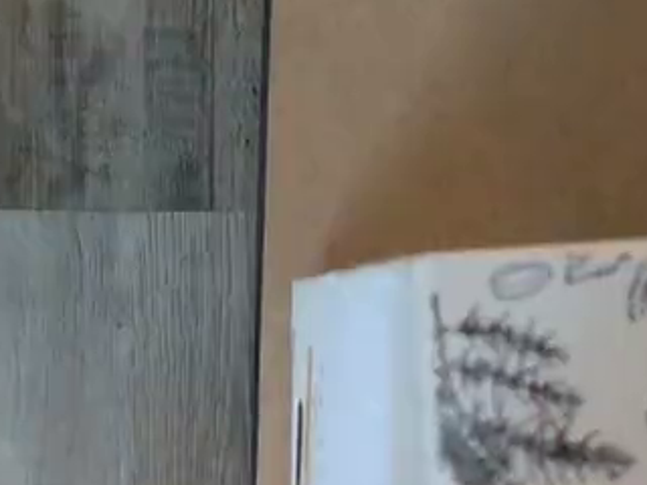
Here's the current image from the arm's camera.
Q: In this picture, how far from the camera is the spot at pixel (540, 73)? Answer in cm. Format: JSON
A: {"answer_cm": 29.1}
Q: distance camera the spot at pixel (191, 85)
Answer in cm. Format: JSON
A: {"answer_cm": 36.3}
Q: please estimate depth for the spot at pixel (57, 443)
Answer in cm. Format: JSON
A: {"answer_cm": 35.7}
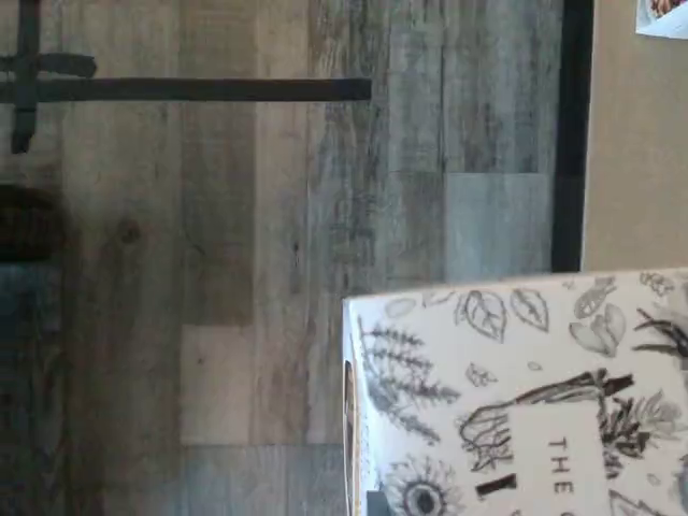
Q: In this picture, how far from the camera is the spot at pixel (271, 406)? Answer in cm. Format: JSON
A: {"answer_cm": 58.1}
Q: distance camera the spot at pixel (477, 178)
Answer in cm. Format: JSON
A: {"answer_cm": 58.2}
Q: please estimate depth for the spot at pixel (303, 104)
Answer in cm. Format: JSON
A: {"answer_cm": 57.1}
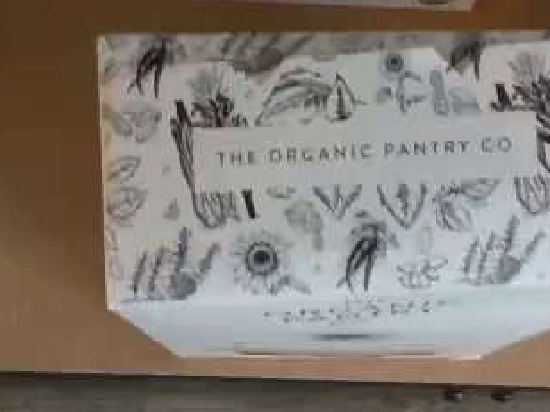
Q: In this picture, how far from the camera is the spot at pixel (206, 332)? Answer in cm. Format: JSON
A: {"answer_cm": 30.8}
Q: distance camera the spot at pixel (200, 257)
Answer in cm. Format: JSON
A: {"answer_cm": 24.1}
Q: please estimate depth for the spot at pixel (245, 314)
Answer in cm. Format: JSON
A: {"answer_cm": 25.9}
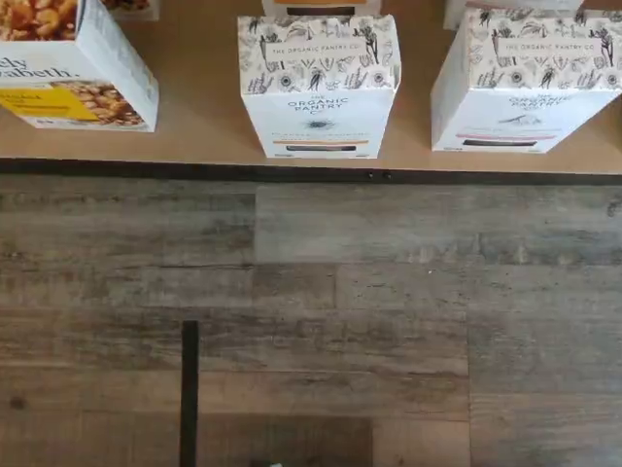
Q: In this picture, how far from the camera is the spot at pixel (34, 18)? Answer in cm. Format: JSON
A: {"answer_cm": 44.0}
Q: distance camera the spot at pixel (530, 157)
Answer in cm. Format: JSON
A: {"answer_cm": 62.3}
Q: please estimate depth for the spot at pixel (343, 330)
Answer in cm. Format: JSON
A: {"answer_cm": 67.3}
